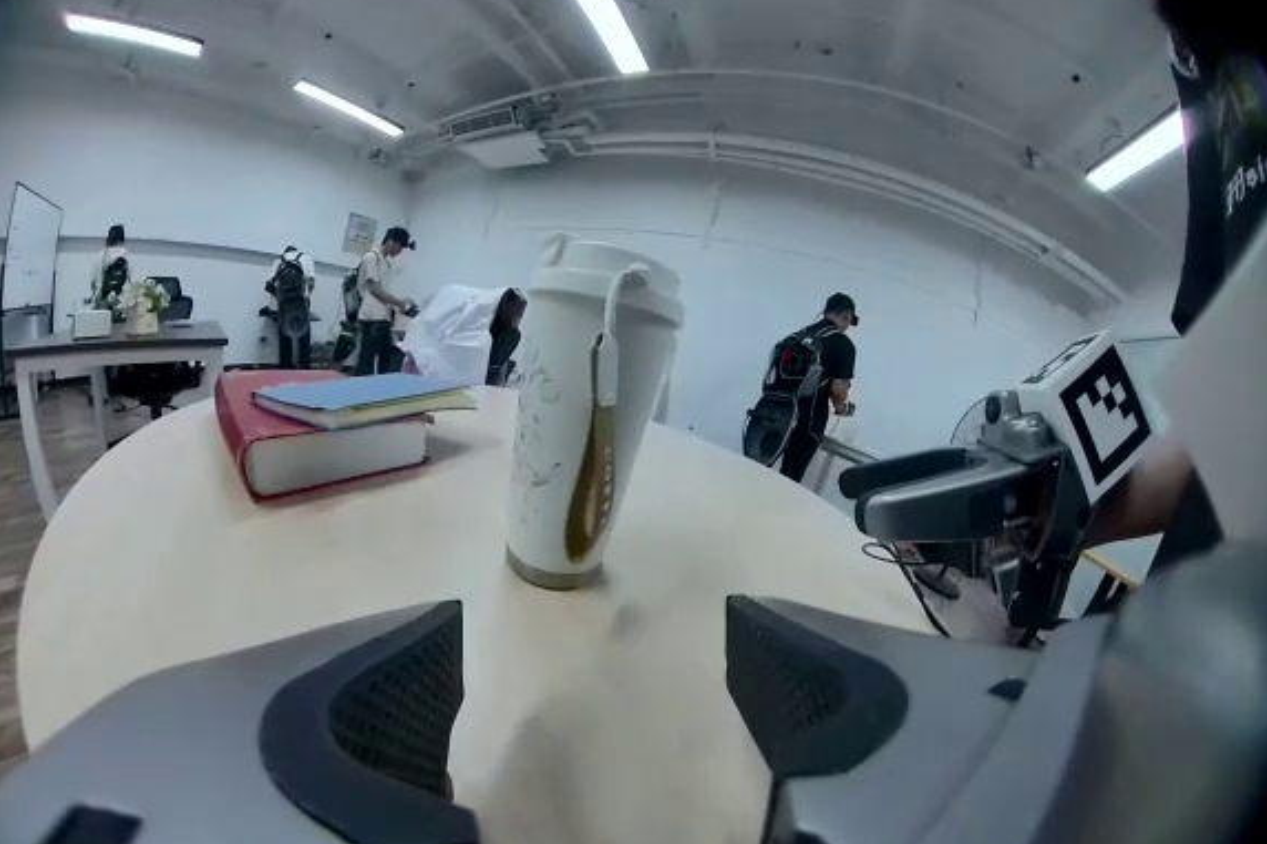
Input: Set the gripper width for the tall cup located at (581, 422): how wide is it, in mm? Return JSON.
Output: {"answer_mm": 70}
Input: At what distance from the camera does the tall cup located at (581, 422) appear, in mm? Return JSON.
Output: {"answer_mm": 170}
